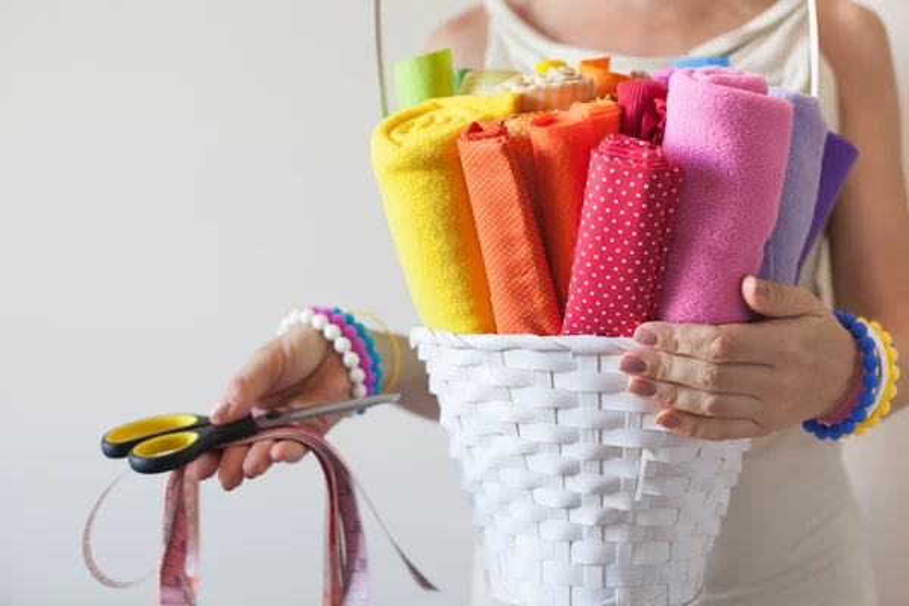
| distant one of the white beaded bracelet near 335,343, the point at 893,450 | point at 893,450 |
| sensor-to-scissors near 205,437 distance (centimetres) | 86.5 |
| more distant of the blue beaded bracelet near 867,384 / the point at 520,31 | point at 520,31 |
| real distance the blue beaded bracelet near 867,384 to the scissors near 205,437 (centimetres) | 43.1 |
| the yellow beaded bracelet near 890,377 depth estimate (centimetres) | 86.1 |
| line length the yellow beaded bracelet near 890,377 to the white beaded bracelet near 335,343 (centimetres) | 39.1 |
